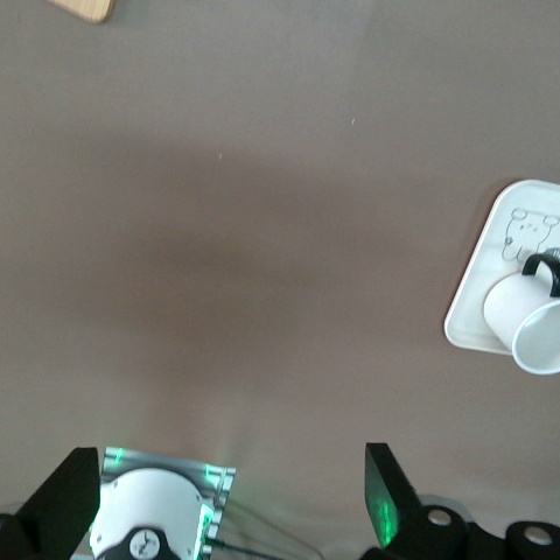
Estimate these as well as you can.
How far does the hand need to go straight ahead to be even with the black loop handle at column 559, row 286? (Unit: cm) roughly 31.1cm
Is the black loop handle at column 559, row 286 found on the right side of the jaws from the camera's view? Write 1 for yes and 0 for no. 1
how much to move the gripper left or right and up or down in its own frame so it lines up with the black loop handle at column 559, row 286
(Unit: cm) right: 32.0cm; up: 3.4cm
